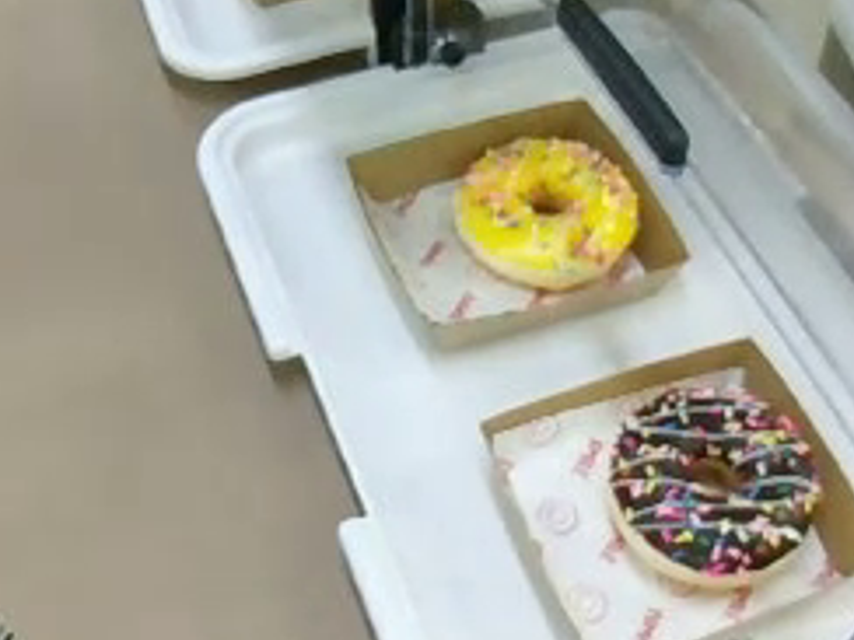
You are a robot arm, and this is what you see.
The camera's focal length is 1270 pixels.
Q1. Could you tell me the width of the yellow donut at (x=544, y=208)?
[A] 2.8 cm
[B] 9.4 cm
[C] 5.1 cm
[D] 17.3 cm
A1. [B] 9.4 cm

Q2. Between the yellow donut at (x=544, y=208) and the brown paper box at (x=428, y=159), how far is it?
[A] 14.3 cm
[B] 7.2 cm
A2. [B] 7.2 cm

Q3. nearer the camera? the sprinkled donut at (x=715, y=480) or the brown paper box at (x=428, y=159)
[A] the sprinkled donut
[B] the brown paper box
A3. [A] the sprinkled donut

